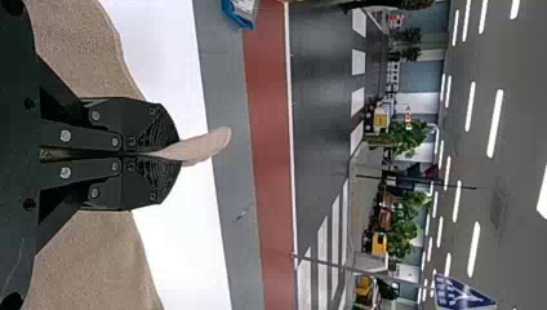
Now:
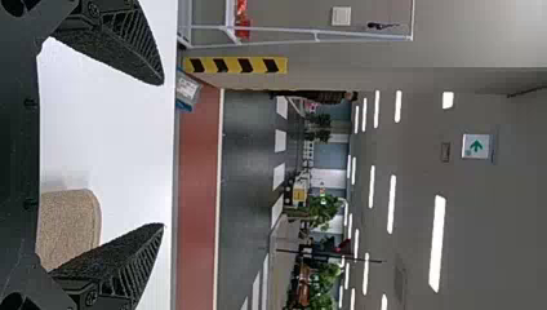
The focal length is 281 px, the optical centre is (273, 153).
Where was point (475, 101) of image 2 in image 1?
out of view
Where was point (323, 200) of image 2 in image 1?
[408, 126]
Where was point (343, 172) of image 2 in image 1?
[435, 95]
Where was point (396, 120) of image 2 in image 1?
[512, 16]
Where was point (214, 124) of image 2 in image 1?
[280, 45]
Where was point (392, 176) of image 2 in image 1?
[499, 91]
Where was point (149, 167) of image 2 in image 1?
[163, 31]
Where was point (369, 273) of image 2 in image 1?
[461, 200]
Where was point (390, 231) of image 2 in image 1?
[490, 155]
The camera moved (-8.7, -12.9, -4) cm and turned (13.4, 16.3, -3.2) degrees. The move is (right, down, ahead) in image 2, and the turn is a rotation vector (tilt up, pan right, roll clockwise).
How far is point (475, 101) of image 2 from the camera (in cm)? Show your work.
Same point in image 1: out of view, so can't triangulate
Depth ≈ 299.8 cm
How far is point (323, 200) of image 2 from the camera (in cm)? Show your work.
Same point in image 1: (408, 126)
Lens distortion: small
Without the rotation = (408, 126) rotated by (-13.4, -16.3, 3.2) degrees = (319, 197)
Disparity in x = 319 - 323 = -4 px, too small to triangulate
Depth ≈ 941.2 cm
